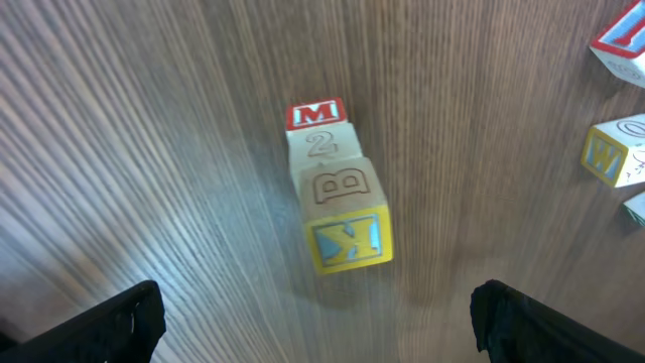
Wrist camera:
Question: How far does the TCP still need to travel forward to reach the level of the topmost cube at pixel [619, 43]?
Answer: 10.3 centimetres

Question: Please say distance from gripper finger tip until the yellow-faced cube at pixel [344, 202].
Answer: 3.4 centimetres

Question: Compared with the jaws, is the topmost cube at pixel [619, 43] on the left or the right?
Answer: Right

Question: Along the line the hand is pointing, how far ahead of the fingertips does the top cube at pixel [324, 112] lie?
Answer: 9.5 centimetres

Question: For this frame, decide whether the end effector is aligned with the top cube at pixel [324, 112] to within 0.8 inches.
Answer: No

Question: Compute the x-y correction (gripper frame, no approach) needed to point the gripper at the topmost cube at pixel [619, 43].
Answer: 14.6 centimetres to the right and 6.3 centimetres up

